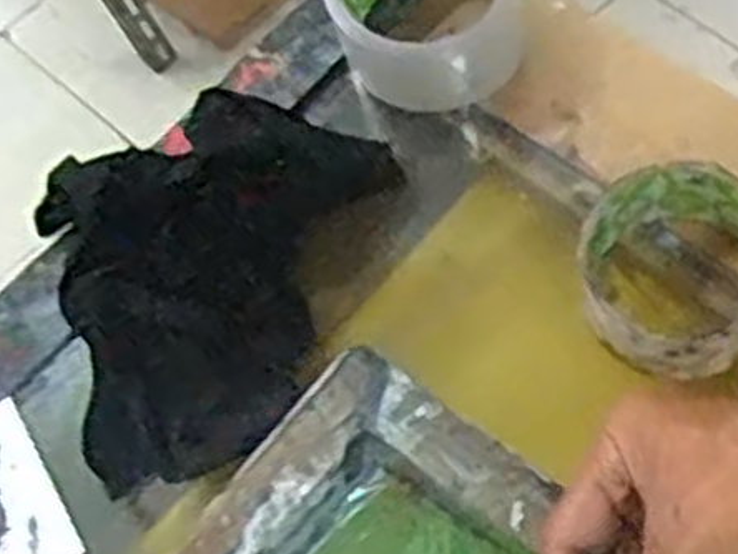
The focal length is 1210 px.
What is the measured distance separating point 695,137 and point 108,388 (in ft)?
0.917

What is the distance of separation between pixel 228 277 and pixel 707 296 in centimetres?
20.9

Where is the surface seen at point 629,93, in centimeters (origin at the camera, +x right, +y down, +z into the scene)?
(12.5, -8.8, 56.7)

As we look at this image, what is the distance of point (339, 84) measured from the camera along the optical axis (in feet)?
1.969

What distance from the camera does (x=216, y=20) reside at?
1.630m

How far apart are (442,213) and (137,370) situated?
0.518 feet

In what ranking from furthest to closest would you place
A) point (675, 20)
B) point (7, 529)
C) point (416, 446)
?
point (675, 20) > point (7, 529) > point (416, 446)

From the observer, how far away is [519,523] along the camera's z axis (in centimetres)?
45.4

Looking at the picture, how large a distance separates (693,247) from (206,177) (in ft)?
0.696

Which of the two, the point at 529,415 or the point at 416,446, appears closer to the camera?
the point at 416,446

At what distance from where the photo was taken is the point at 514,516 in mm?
454

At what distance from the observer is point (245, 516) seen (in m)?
0.474

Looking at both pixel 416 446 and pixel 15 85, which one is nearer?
pixel 416 446

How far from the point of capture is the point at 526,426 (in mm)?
568

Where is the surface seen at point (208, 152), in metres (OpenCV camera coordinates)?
(-0.064, -0.053, 0.534)

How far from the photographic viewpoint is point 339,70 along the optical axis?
1.981 ft

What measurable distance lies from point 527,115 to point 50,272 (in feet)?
0.736

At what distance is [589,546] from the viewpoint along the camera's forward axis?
1.256 feet

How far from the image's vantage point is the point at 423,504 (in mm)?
503

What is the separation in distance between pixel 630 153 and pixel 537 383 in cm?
11.7

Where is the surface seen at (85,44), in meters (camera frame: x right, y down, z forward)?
(-0.344, -0.295, 1.621)

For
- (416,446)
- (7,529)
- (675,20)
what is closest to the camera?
(416,446)
